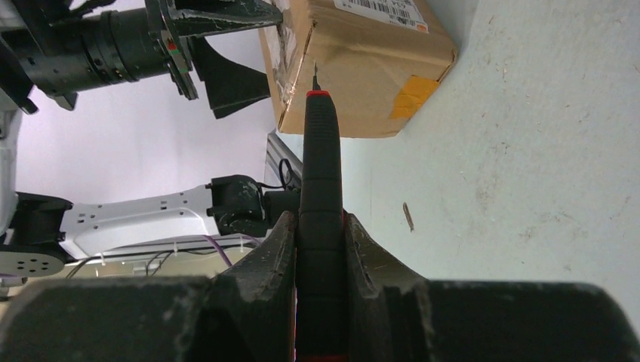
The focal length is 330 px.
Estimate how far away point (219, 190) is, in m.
0.477
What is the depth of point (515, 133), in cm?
20.1
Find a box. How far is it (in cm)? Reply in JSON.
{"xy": [379, 44], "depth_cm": 20.8}
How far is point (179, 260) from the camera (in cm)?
82.2
